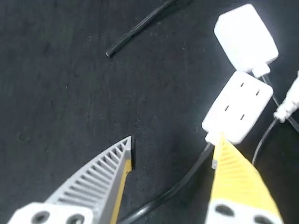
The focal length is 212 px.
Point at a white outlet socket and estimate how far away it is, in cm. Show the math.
Pixel: (238, 109)
Opposite edges: (213, 145), (256, 78)
Size in the image = sqrt((256 - 213)^2 + (145 - 78)^2) = 80 px
Actual size ≈ 5.8 cm
Depth = focal length * actual size / size in the image = 212 * 5.8 / 80 = 15.4 cm
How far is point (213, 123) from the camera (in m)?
0.154
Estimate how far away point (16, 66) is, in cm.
20.8
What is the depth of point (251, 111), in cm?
15.0
